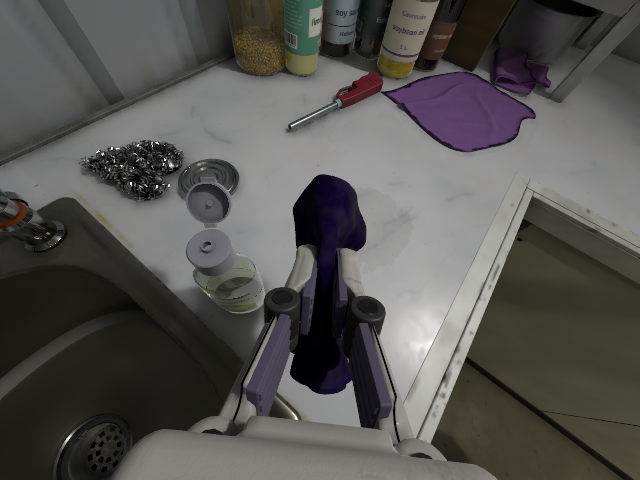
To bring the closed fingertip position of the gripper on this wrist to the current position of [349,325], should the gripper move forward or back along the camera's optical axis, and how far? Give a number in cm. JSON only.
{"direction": "back", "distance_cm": 3.5}

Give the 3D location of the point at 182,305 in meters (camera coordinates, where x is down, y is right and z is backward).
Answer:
(0.073, -0.153, -0.273)

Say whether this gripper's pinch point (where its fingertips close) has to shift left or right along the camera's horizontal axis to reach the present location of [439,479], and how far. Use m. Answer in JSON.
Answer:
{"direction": "right", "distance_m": 0.018}

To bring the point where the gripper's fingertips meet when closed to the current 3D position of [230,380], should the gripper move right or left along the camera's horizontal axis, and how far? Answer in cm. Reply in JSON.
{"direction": "left", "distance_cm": 9.3}

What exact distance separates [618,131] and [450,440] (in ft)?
3.38

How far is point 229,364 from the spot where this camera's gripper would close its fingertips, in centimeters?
18.3

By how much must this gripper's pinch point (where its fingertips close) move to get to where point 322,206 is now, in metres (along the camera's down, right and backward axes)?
(-0.040, -0.002, 0.000)

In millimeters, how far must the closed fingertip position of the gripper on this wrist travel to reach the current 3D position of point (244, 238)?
215

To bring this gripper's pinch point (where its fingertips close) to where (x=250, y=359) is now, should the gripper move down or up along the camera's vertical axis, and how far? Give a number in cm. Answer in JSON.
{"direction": "down", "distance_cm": 1.9}

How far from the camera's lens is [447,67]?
586 millimetres

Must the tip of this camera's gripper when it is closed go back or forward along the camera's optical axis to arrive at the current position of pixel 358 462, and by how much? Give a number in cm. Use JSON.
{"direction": "back", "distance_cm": 9.0}

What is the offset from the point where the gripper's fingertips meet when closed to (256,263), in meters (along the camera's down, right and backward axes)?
(0.008, -0.083, -0.173)

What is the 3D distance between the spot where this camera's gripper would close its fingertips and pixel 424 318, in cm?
21.4

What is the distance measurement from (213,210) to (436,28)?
1.975 ft

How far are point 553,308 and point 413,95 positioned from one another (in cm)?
57.7

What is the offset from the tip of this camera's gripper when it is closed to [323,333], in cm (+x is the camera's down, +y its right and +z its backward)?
(2.2, -0.1, 2.0)

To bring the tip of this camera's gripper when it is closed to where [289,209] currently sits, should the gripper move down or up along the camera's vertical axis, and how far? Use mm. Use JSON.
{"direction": "up", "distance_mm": 65}

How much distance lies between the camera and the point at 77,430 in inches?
13.77

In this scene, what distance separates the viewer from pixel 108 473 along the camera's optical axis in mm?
352

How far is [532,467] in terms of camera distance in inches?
34.11
